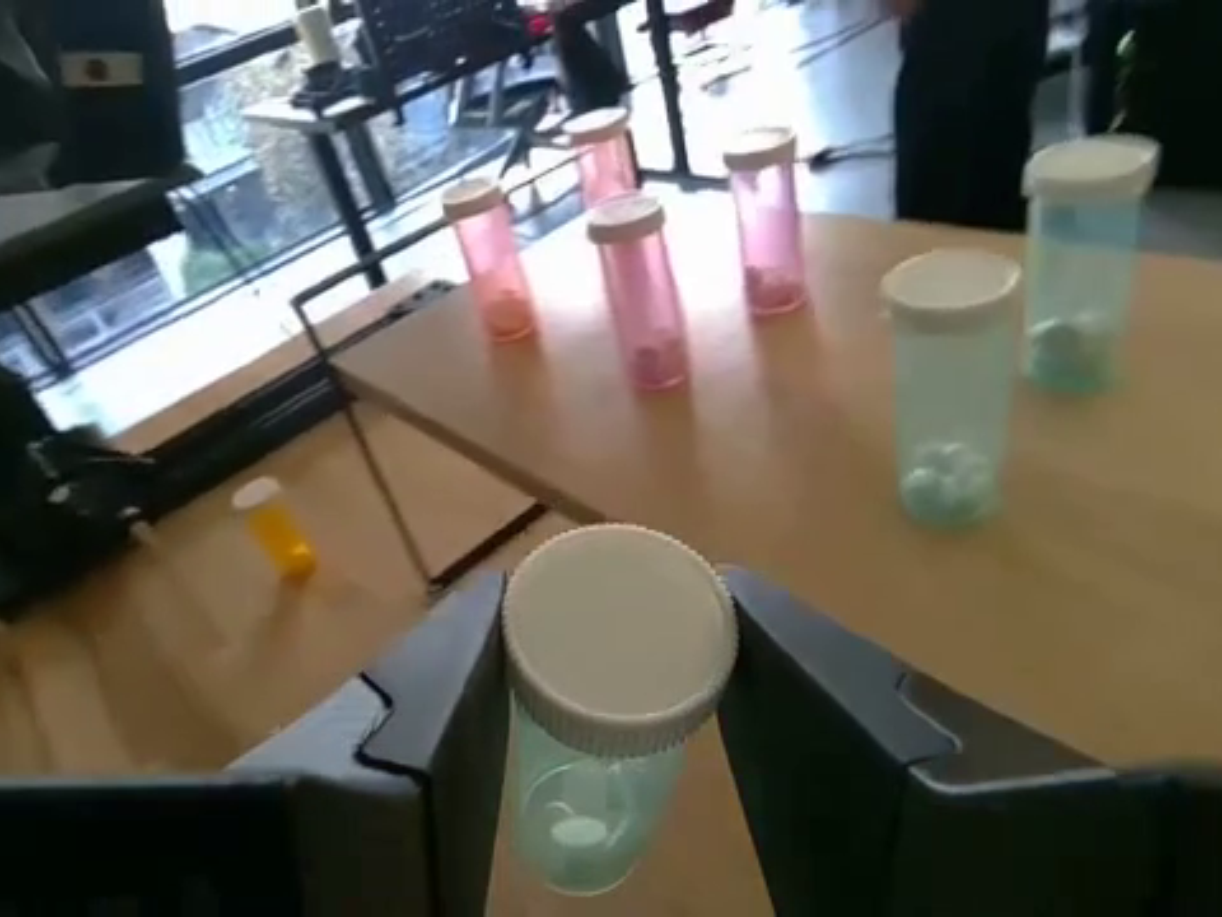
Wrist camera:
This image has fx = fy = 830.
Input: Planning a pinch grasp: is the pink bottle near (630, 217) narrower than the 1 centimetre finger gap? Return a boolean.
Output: false
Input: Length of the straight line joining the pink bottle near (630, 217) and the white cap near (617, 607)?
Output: approx. 19 centimetres
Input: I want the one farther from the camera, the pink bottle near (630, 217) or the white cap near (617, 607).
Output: the pink bottle
